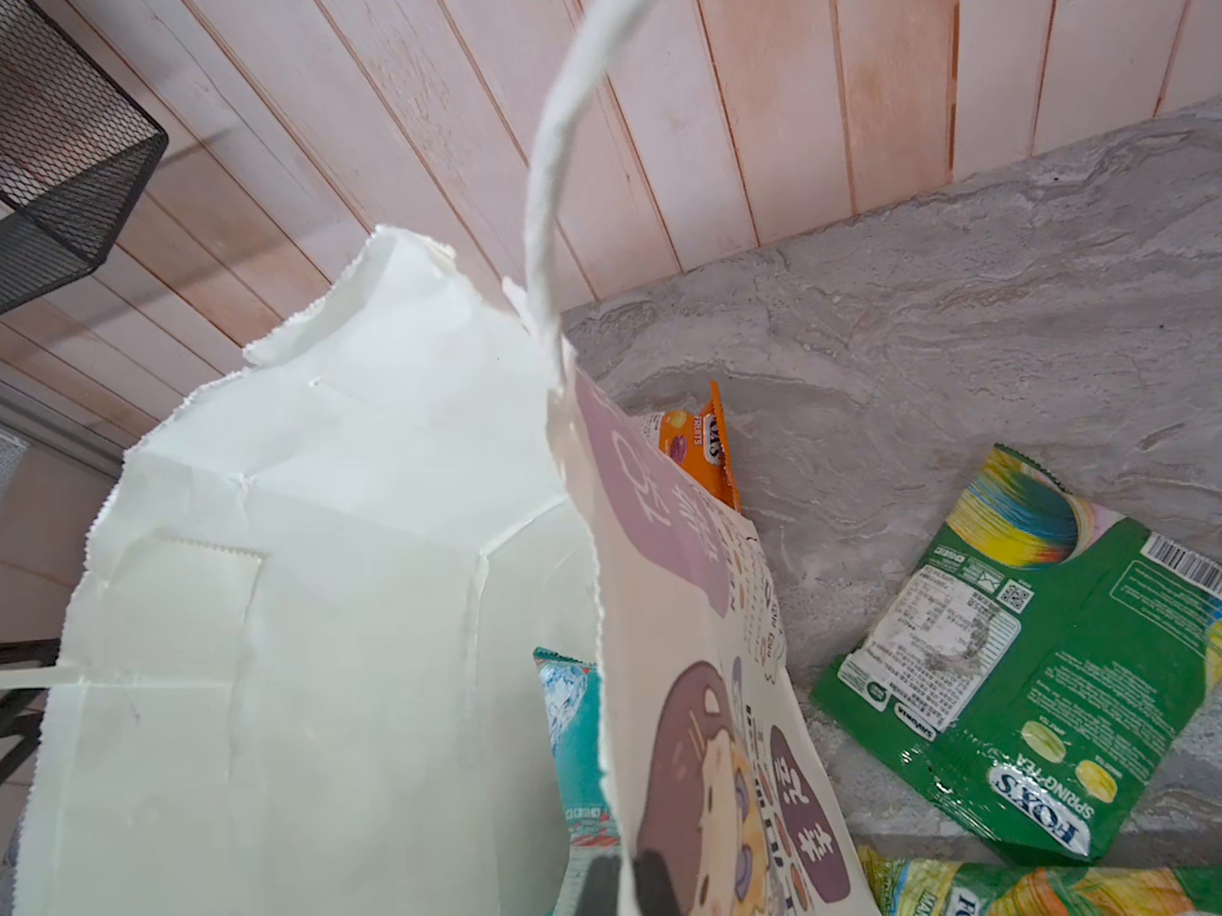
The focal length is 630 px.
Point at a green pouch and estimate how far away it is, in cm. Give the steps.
Pixel: (1057, 650)
Edge pixels: (934, 805), (1139, 522)
Apparent size = sqrt((1139 - 934)^2 + (805 - 522)^2) = 349 px
True size ≈ 16.1 cm
Depth = focal length * true size / apparent size = 630 * 16.1 / 349 = 29.1 cm
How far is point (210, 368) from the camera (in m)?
0.66
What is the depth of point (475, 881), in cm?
27.8
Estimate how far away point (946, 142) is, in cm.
42.9
